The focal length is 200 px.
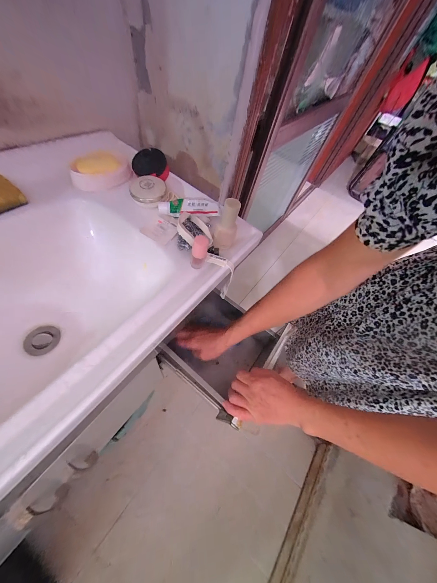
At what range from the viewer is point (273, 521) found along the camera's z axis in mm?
783

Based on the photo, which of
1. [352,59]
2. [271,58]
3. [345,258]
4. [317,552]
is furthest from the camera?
[352,59]

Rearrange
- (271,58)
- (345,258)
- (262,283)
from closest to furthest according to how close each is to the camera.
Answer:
(345,258)
(271,58)
(262,283)

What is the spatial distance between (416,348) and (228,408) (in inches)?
14.76

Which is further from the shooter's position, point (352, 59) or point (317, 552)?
point (352, 59)

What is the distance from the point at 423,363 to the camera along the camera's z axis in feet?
1.259

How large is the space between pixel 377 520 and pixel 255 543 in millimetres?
479

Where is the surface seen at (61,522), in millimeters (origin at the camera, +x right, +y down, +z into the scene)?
(-528, 776, 672)

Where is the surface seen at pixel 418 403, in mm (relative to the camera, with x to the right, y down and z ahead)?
(408, 227, 407)

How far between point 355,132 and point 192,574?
9.202ft

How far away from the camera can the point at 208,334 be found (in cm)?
44.6

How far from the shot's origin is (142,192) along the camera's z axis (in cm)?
39.0

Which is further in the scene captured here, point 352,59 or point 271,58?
point 352,59

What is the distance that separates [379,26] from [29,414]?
1.465 metres

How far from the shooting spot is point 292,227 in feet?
5.105

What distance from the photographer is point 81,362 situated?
0.250 metres

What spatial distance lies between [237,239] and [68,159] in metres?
0.371

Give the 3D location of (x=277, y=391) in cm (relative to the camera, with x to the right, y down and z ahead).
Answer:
(10.2, 17.2, 34.3)

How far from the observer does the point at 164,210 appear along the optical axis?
0.397m

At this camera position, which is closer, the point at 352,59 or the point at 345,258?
the point at 345,258

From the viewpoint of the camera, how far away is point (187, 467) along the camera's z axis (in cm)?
84.3

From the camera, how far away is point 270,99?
0.465m

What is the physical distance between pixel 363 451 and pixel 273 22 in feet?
2.146
